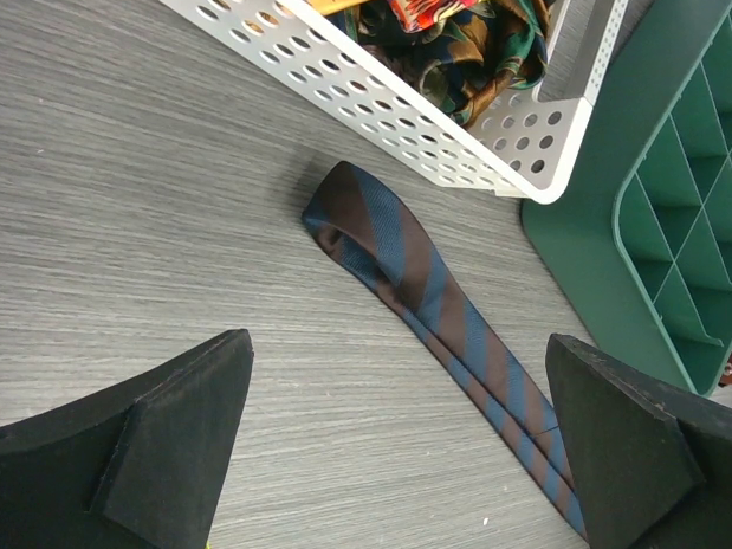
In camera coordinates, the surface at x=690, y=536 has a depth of 3 in.
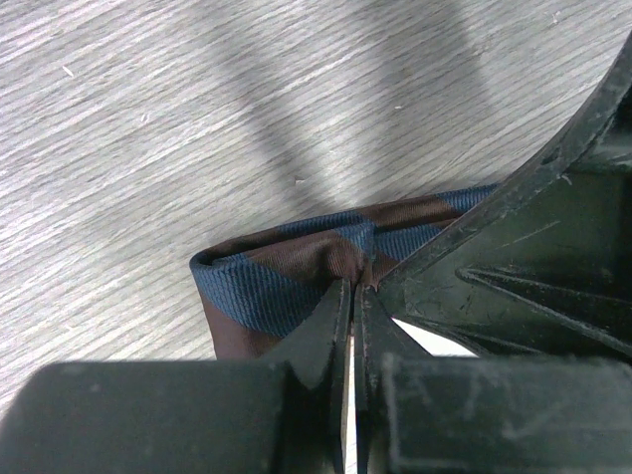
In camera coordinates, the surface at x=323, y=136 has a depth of 6 in.
